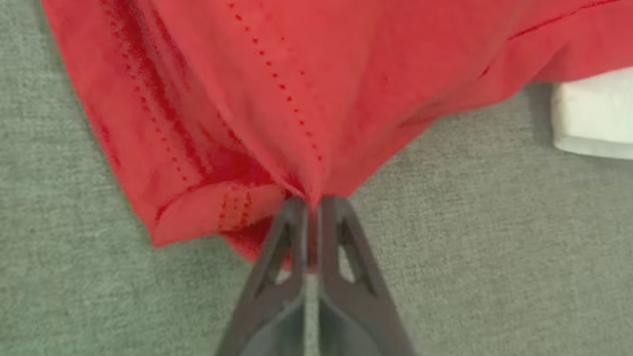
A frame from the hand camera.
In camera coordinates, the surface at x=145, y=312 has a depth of 11.6 cm.
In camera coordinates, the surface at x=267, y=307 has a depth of 7.7 cm.
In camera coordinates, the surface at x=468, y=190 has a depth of 16.6 cm.
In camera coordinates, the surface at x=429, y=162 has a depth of 16.2 cm.
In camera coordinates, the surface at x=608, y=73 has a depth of 17.1 cm.
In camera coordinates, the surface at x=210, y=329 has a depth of 12.2 cm.
